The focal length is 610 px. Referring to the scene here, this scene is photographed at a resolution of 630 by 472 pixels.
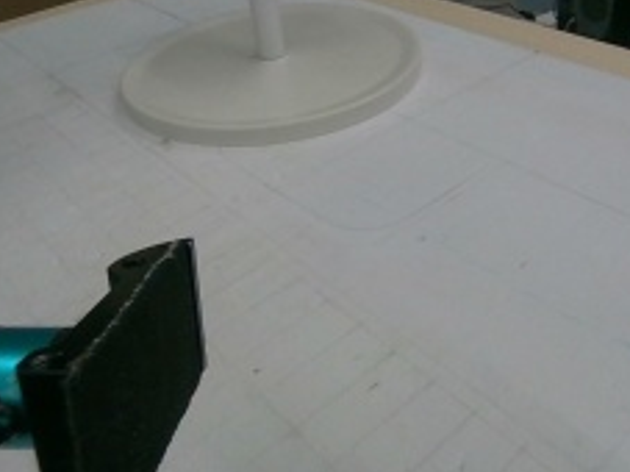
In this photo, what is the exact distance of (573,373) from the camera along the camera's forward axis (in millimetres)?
204

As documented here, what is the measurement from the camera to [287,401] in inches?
8.37

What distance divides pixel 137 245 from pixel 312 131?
0.397ft

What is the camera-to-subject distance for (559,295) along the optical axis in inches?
9.21

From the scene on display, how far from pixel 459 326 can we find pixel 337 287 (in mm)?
54

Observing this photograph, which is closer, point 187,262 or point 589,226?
point 187,262

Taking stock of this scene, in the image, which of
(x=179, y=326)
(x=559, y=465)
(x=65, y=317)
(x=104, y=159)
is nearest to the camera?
(x=179, y=326)

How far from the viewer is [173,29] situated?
1.735 feet

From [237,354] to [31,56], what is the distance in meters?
0.39

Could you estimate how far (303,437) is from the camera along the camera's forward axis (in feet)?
0.66

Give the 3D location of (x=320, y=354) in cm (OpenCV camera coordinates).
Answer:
(0.3, 4.5, 22.8)

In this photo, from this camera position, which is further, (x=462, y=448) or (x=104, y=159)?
(x=104, y=159)

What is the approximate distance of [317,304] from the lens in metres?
0.25

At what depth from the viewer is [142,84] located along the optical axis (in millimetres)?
417

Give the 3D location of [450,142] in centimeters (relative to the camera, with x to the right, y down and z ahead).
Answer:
(7.7, -5.2, 33.5)

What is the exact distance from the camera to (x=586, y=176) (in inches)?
11.60

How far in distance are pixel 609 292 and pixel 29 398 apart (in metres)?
0.22

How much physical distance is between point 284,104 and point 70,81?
18.9cm

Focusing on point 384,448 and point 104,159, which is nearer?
point 384,448

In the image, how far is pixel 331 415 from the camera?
206mm

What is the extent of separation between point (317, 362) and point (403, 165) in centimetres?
13.8

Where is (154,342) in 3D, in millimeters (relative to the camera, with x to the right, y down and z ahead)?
(-23, 15, 88)

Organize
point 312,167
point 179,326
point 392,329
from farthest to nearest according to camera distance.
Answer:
point 312,167, point 392,329, point 179,326
